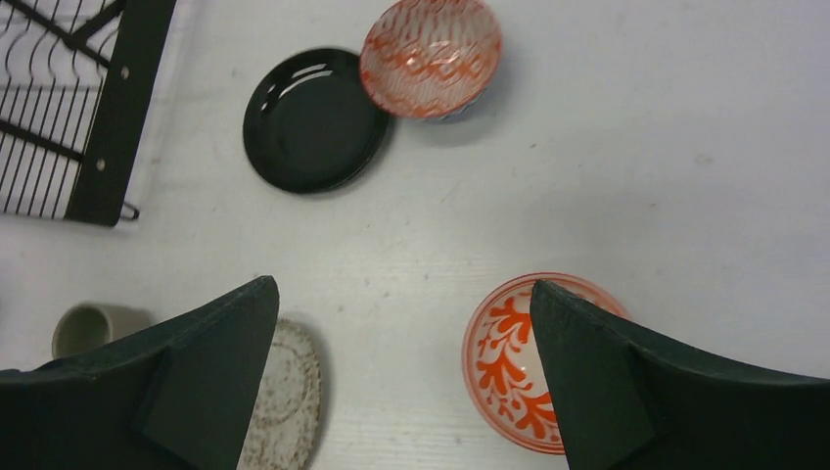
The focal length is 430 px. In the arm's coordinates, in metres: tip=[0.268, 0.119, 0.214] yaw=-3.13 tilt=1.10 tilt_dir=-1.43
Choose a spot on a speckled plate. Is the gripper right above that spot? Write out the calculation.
Speckled plate: at (281, 435)
Spot straight below the gripper: (470, 308)
Error right in the picture ≈ -0.163 m
Error up in the picture ≈ -0.107 m
Picture right, in the arm's axes = (cos(yaw), sin(yaw)) = (cos(-3.13), sin(-3.13)) = (-1.000, -0.012)
Picture up, in the arm's axes = (-sin(yaw), cos(yaw)) = (0.012, -1.000)
Move = error right * picture right + error up * picture up = -0.163 * (-1.000, -0.012) + (-0.107) * (0.012, -1.000) = (0.162, 0.109) m
Goal = tip + move = (0.268, 0.119) + (0.162, 0.109) = (0.430, 0.228) m
Length of the move = sqrt(0.162^2 + 0.109^2) = 0.195 m
Lined up (within 0.02 m)? 0.195 >= 0.02, so no
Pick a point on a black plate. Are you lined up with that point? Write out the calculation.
Black plate: at (315, 124)
Spot straight below the gripper: (470, 308)
Error right in the picture ≈ -0.144 m
Error up in the picture ≈ 0.177 m
Picture right, in the arm's axes = (cos(yaw), sin(yaw)) = (cos(-3.13), sin(-3.13)) = (-1.000, -0.012)
Picture up, in the arm's axes = (-sin(yaw), cos(yaw)) = (0.012, -1.000)
Move = error right * picture right + error up * picture up = -0.144 * (-1.000, -0.012) + 0.177 * (0.012, -1.000) = (0.146, -0.175) m
Goal = tip + move = (0.268, 0.119) + (0.146, -0.175) = (0.414, -0.056) m
Length of the move = sqrt(0.146^2 + (-0.175)^2) = 0.228 m
Lined up (within 0.02 m)? 0.228 >= 0.02, so no
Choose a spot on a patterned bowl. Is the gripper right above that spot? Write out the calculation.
Patterned bowl: at (499, 356)
Spot straight below the gripper: (470, 308)
Error right in the picture ≈ 0.024 m
Error up in the picture ≈ -0.037 m
Picture right, in the arm's axes = (cos(yaw), sin(yaw)) = (cos(-3.13), sin(-3.13)) = (-1.000, -0.012)
Picture up, in the arm's axes = (-sin(yaw), cos(yaw)) = (0.012, -1.000)
Move = error right * picture right + error up * picture up = 0.024 * (-1.000, -0.012) + (-0.037) * (0.012, -1.000) = (-0.024, 0.037) m
Goal = tip + move = (0.268, 0.119) + (-0.024, 0.037) = (0.244, 0.156) m
Length of the move = sqrt((-0.024)^2 + 0.037^2) = 0.044 m
Lined up (within 0.02 m)? 0.044 >= 0.02, so no
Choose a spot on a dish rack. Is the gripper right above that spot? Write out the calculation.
Dish rack: at (81, 46)
Spot straight below the gripper: (470, 308)
Error right in the picture ≈ -0.329 m
Error up in the picture ≈ 0.230 m
Picture right, in the arm's axes = (cos(yaw), sin(yaw)) = (cos(-3.13), sin(-3.13)) = (-1.000, -0.012)
Picture up, in the arm's axes = (-sin(yaw), cos(yaw)) = (0.012, -1.000)
Move = error right * picture right + error up * picture up = -0.329 * (-1.000, -0.012) + 0.230 * (0.012, -1.000) = (0.332, -0.226) m
Goal = tip + move = (0.268, 0.119) + (0.332, -0.226) = (0.600, -0.107) m
Length of the move = sqrt(0.332^2 + (-0.226)^2) = 0.402 m
Lined up (within 0.02 m)? 0.402 >= 0.02, so no
